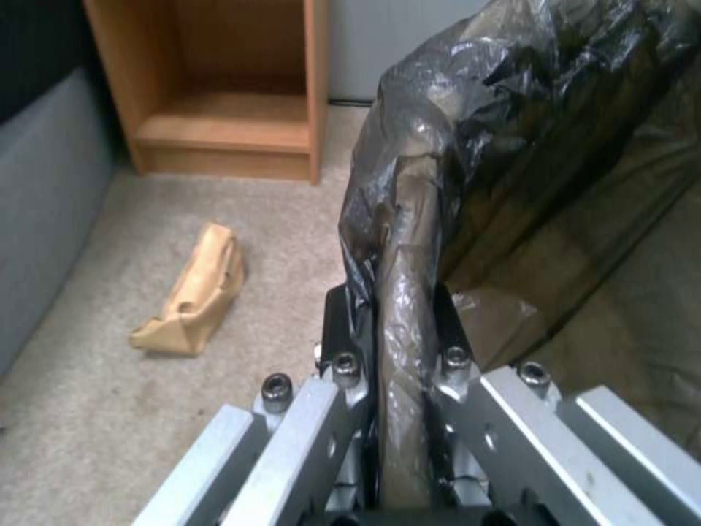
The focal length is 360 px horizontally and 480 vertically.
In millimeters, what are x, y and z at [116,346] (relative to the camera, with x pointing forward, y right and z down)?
(502, -327, 81)

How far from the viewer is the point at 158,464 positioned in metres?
0.412

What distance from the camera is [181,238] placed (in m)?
0.647

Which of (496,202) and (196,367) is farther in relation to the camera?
(196,367)

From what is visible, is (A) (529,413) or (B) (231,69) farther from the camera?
(B) (231,69)

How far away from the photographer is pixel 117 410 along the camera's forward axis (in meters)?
0.446

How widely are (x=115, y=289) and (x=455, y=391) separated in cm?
61.2

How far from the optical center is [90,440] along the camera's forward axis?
1.388 ft

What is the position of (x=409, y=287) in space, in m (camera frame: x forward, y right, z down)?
(0.109, 0.017, 0.004)

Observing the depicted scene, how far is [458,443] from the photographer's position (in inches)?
3.78

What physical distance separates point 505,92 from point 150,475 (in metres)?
0.449

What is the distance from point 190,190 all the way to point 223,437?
736 millimetres

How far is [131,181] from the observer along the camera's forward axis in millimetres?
745

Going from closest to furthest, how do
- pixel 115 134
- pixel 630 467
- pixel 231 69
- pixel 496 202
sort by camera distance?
pixel 630 467 → pixel 496 202 → pixel 115 134 → pixel 231 69

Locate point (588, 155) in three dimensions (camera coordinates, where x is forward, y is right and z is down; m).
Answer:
(0.173, 0.112, -0.041)

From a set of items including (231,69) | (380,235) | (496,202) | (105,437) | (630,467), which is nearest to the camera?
(630,467)

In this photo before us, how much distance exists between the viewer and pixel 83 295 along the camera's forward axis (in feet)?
1.813

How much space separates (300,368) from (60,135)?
47.1 centimetres

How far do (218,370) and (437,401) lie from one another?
1.468 ft

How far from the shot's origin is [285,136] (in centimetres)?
76.0

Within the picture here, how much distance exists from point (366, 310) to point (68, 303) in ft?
1.967

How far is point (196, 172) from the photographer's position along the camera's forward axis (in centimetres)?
77.7

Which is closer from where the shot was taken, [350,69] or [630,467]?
[630,467]
